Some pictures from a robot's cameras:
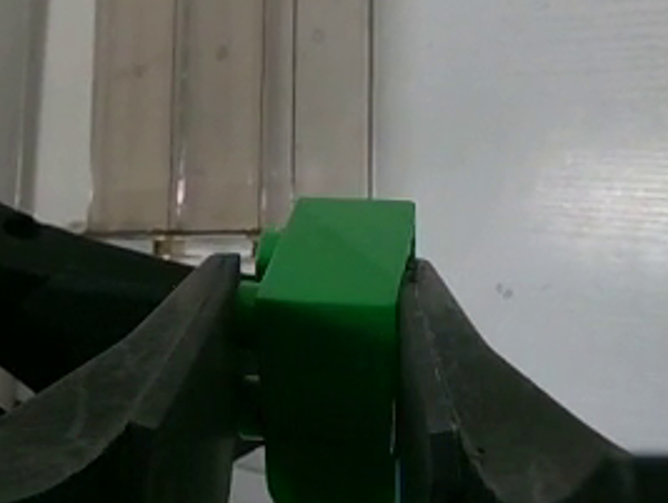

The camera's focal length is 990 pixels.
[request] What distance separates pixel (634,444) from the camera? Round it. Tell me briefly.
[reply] Approximately 41 centimeters.
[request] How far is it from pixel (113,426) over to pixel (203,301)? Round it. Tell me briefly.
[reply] Straight line: 4 centimeters.
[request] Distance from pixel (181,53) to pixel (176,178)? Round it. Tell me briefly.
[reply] Around 8 centimeters, point to point.
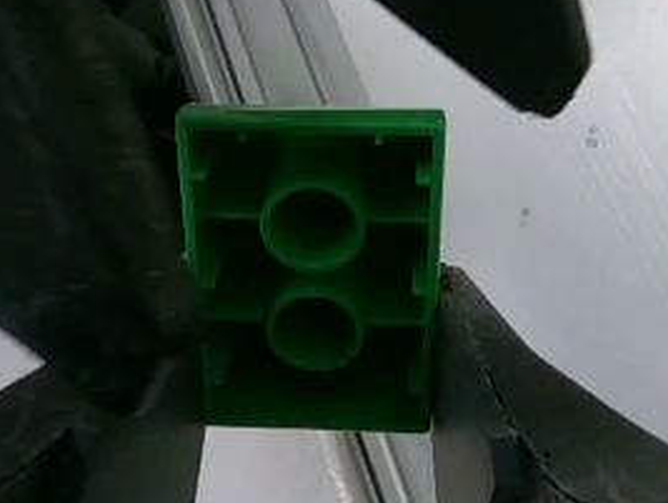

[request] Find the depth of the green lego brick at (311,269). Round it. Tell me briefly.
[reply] 12 centimeters, roughly.
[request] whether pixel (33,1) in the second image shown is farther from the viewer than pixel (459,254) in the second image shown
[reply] no
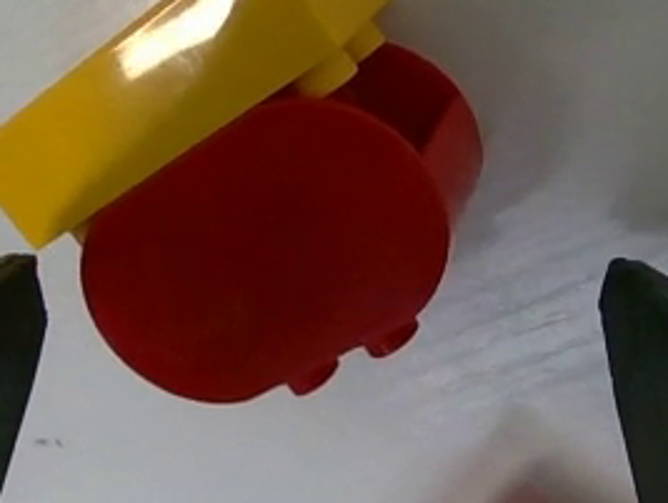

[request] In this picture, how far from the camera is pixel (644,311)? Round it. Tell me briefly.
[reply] Depth: 13 centimeters.
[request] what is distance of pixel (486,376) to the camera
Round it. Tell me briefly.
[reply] Depth: 18 centimeters.
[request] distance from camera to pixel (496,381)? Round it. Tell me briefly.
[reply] Somewhere near 18 centimeters.
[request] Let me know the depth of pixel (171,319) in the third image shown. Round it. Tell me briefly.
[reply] Approximately 15 centimeters.
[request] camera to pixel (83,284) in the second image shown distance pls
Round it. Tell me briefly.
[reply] Its depth is about 8 centimeters.
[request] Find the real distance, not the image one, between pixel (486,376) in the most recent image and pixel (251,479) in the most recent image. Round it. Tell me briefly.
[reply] They're about 6 centimeters apart.
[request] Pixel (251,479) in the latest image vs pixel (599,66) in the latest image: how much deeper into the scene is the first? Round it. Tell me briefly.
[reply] 6 centimeters more distance.
